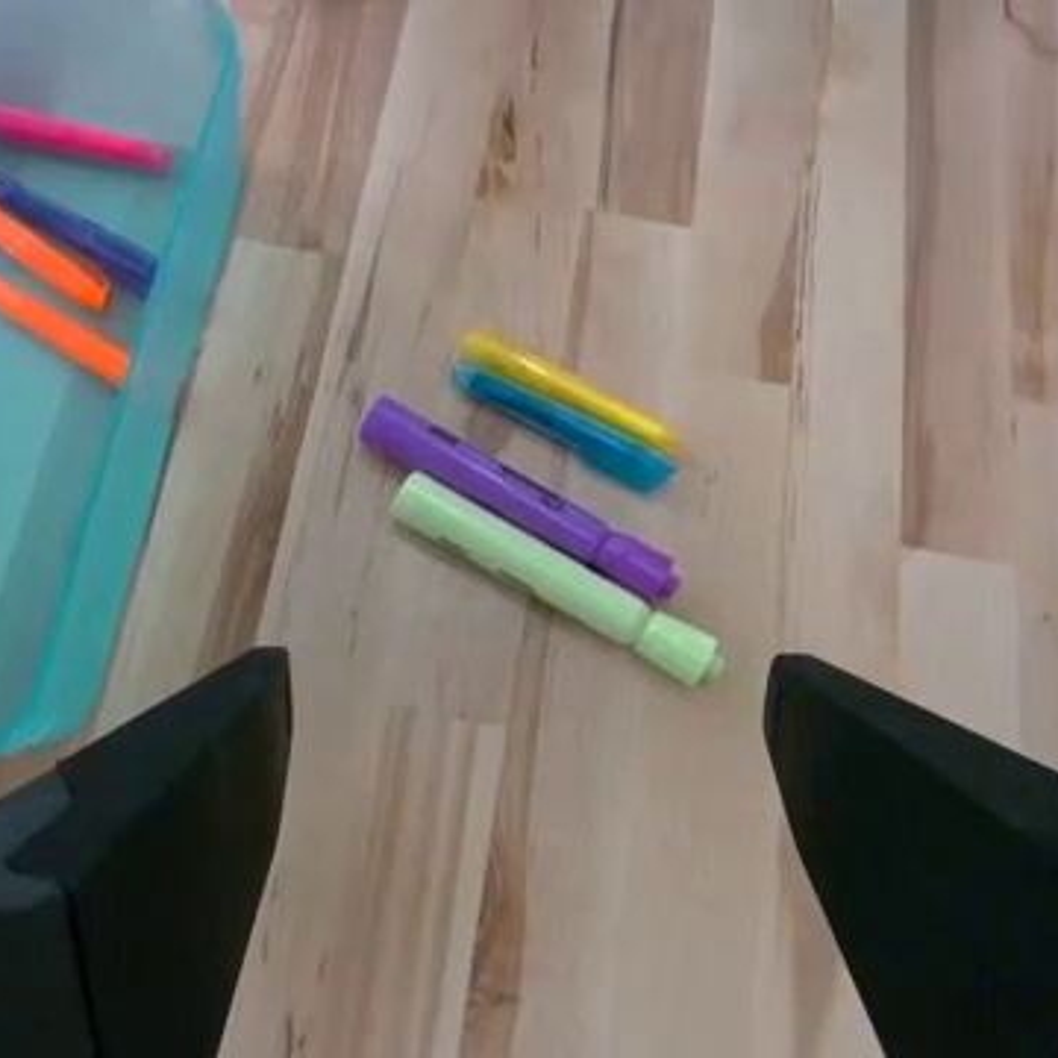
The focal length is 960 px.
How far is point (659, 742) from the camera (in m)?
0.317
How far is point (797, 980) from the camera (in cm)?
29.6
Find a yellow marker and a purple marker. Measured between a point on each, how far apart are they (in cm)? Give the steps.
Yellow marker: pixel (492, 351), depth ~ 34.7 cm
Purple marker: pixel (418, 445), depth ~ 33.0 cm
Offset in the image plane ~ 4.4 cm
Depth offset = 34.7 - 33.0 = 1.7 cm
Straight-line distance = sqrt(offset in the image plane**2 + depth offset**2) = sqrt(4.4**2 + 1.7**2) = 4.7 cm
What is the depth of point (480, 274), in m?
0.368
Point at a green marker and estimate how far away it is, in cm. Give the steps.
Pixel: (674, 645)
Opposite edges: (401, 493), (719, 671)
Span in the image = sqrt((719 - 401)**2 + (671 - 493)**2) = 364 px
Actual span ~ 12.2 cm
Depth = focal length * actual span / span in the image = 960 * 12.2 / 364 = 32.2 cm
